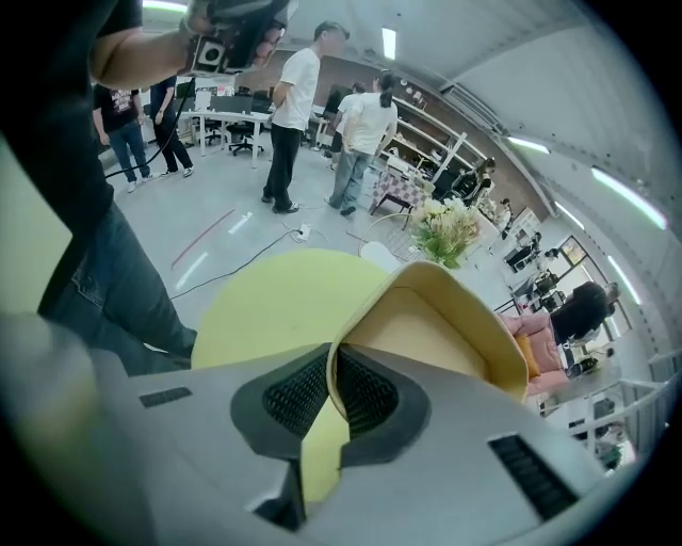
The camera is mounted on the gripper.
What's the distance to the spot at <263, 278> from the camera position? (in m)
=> 0.4 m
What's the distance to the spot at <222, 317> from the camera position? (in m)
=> 0.3 m
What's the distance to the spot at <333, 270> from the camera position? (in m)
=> 0.5 m
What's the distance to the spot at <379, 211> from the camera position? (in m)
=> 2.5 m
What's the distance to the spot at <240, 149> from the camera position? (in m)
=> 2.4 m
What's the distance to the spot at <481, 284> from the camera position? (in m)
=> 2.4 m
